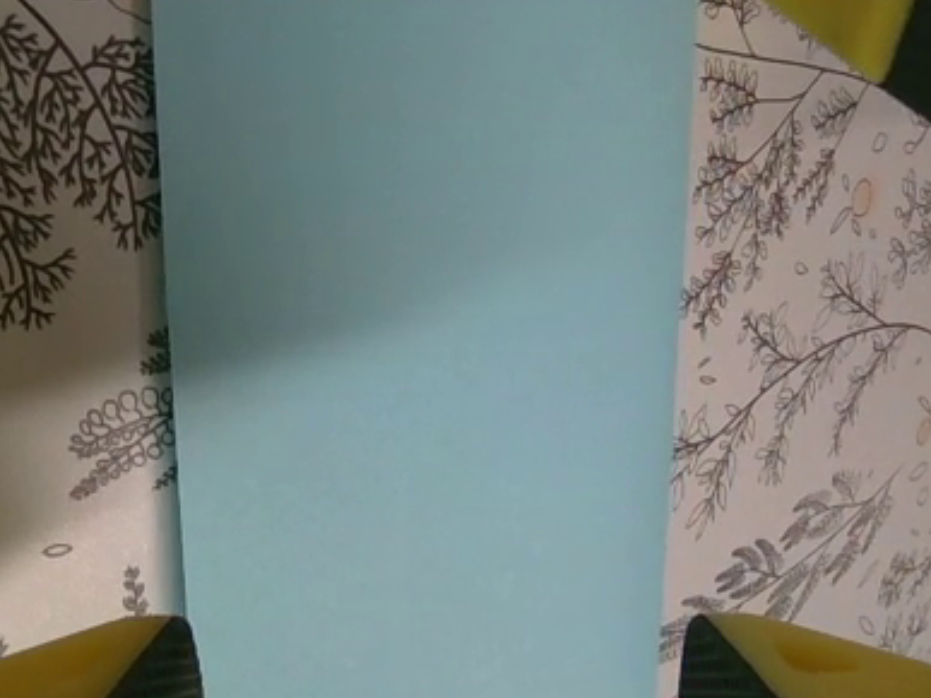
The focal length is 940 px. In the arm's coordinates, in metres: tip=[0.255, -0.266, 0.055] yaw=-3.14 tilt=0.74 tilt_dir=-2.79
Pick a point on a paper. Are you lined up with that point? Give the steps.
Paper: pixel (414, 217)
Spot straight below the gripper: (236, 525)
Gap right in the image ≈ 0.031 m
Gap up in the image ≈ 0.038 m
Image right, in the arm's axes = (cos(yaw), sin(yaw)) = (cos(-3.14), sin(-3.14)) = (-1.000, -0.002)
Image up, in the arm's axes = (-sin(yaw), cos(yaw)) = (0.002, -1.000)
Move = gap right × image right + gap up × image up = 0.031 × (-1.000, -0.002) + 0.038 × (0.002, -1.000) = (-0.031, -0.038) m
New position = tip + move = (0.255, -0.266) + (-0.031, -0.038) = (0.224, -0.304) m
Distance to move = √((-0.031)² + (-0.038)²) = 0.049 m
Lined up (within 0.02 m)? 0.049 ≥ 0.02, so no
